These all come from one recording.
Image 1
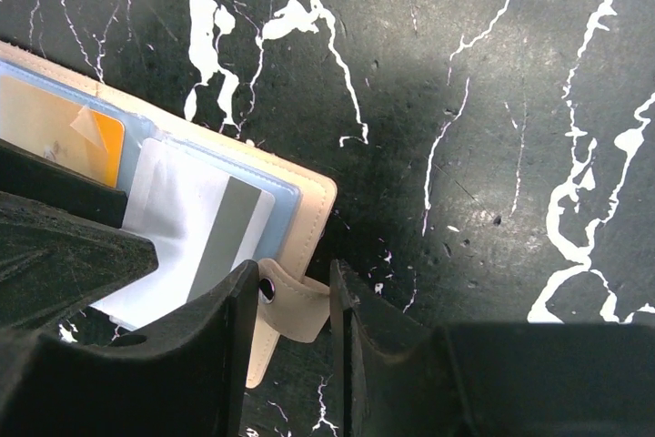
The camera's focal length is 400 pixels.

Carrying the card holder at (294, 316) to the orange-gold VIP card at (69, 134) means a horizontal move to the left in the frame.
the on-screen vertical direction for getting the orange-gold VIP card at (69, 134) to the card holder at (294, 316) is down
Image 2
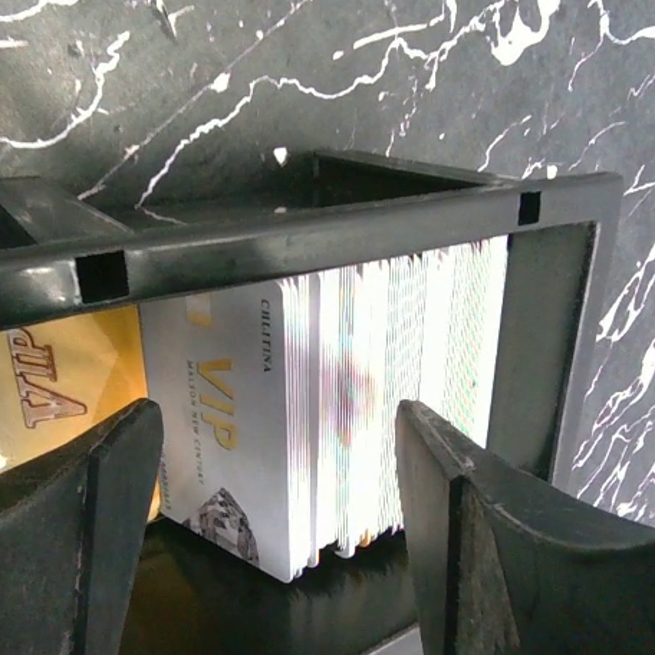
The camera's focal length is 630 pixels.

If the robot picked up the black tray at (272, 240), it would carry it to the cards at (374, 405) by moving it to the right in the frame.
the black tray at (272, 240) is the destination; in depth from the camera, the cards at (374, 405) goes closer
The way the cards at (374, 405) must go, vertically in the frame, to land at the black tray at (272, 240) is up.
